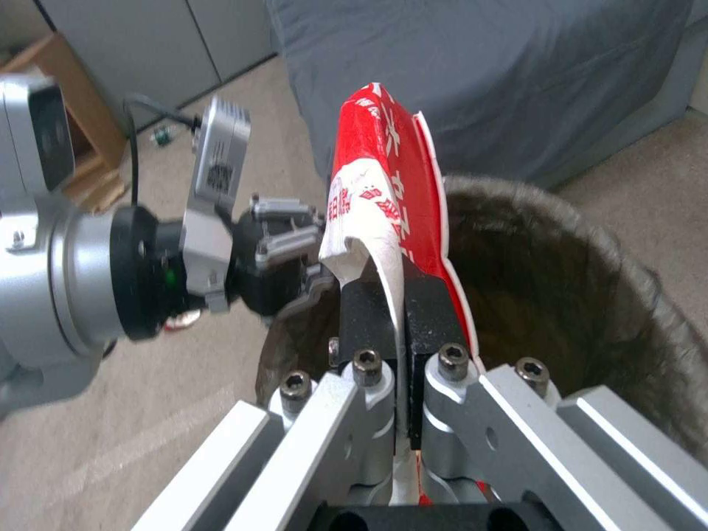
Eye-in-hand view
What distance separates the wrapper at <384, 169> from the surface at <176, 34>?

around 181.9 centimeters

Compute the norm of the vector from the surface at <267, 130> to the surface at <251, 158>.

around 13.9 centimeters

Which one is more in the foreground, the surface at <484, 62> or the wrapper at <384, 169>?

the wrapper at <384, 169>

